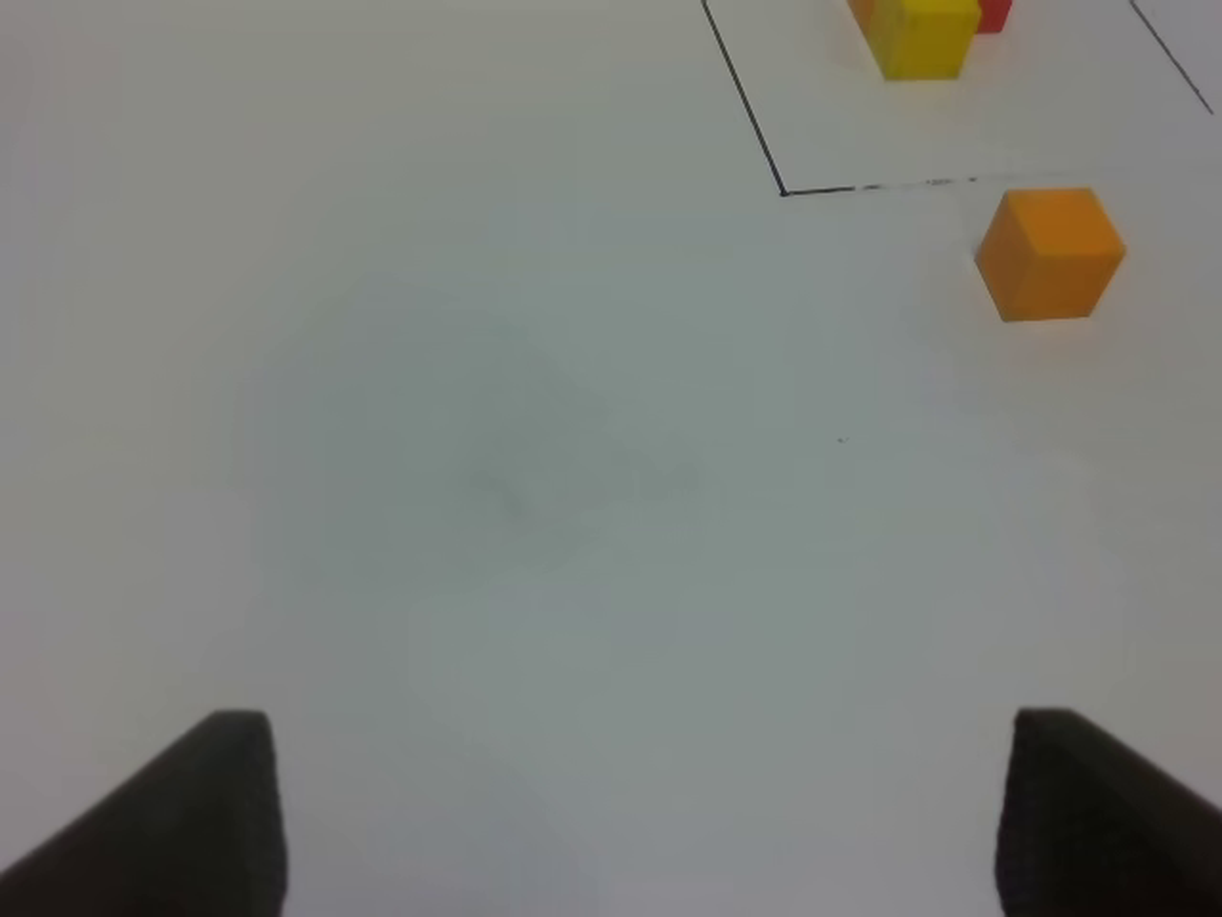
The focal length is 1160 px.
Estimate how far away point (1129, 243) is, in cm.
52.6
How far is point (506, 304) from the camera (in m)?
0.483
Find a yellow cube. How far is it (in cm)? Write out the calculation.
Location: (919, 37)
Edges: (869, 40), (970, 40)
Size in the image = 970 - 869 = 101 px
True size ≈ 5.0 cm
Distance from the camera = focal length × true size / size in the image = 1160 × 5.0 / 101 = 57.4 cm
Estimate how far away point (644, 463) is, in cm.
43.9
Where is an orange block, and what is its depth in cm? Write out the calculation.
Location: (1051, 256)
Edges: (978, 255), (1123, 255)
Size in the image = 1123 - 978 = 145 px
True size ≈ 5.8 cm
Distance from the camera = focal length × true size / size in the image = 1160 × 5.8 / 145 = 46.4 cm
